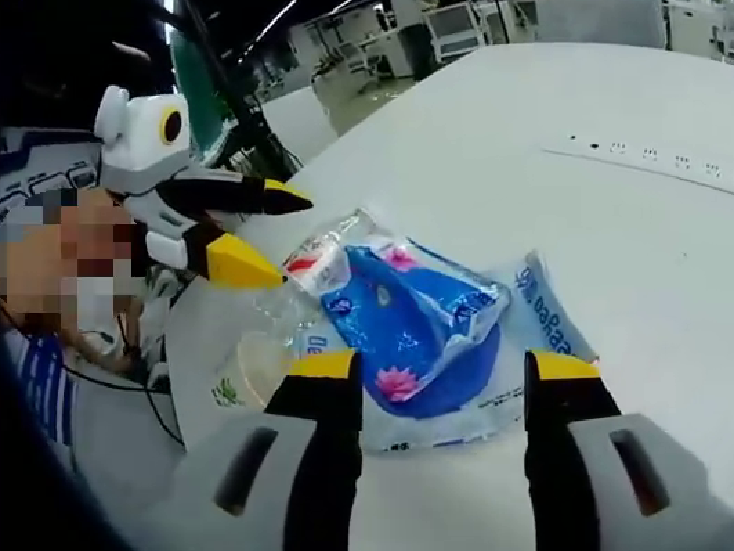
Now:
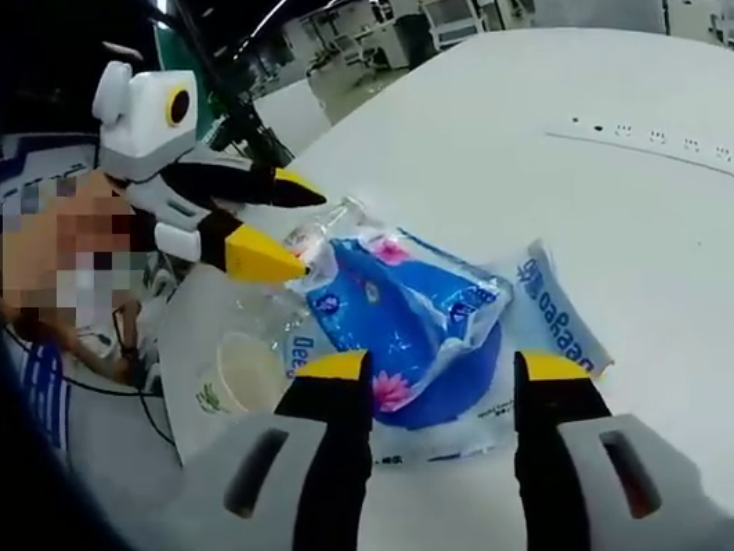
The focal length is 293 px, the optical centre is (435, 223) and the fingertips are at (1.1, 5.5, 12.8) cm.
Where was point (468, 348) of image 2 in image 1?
[471, 344]
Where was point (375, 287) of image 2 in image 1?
[386, 291]
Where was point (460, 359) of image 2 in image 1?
[464, 354]
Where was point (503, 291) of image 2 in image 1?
[502, 295]
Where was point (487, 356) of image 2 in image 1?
[487, 352]
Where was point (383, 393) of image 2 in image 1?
[393, 385]
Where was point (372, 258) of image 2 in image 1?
[383, 264]
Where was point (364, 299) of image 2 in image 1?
[376, 302]
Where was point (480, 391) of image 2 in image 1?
[481, 383]
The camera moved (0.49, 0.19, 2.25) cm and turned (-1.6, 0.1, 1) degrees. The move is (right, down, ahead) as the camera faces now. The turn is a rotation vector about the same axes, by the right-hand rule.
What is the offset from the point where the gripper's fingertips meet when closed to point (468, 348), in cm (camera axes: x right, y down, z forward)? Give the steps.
Same point in image 1: (471, 344)
Lens distortion: small
Corrected for the turn = (471, 344) rotated by (1.6, -0.1, -1) degrees = (472, 334)
Disparity in y = 334 - 348 = -14 px
Pixels from centre = 334 - 223 = 111 px
Depth = (focal length × move down - pixels from centre × move ahead) / disparity = (293 × 0.19 - 111 × 2.25) / (-14) = (55.67 - 249.75) / (-14) = -194.08 / (-14) = 13.9 cm
Right of the camera ≈ 1.7 cm
Down from the camera ≈ 6.4 cm
From the fingertips = (right, down, depth) - fingertips = (1.7, 6.4, 13.9) - (1.1, 5.5, 12.8) = (0.6, 0.9, 1.1) cm
Between the fingers? maybe
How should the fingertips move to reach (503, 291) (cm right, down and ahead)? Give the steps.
Same point in image 1: (502, 295)
Lens distortion: small
Corrected for the turn = (502, 295) rotated by (1.6, -0.1, -1) degrees = (502, 285)
Disparity in y = 285 - 291 = -6 px, too small to triangulate
Depth by eye ≈ 16.8 cm
Right of the camera ≈ 4.1 cm
Down from the camera ≈ 4.0 cm
From the fingertips = (right, down, depth) - fingertips = (4.1, 4.0, 16.8) - (1.1, 5.5, 12.8) = (3.0, -1.5, 4.0) cm
Between the fingers? no
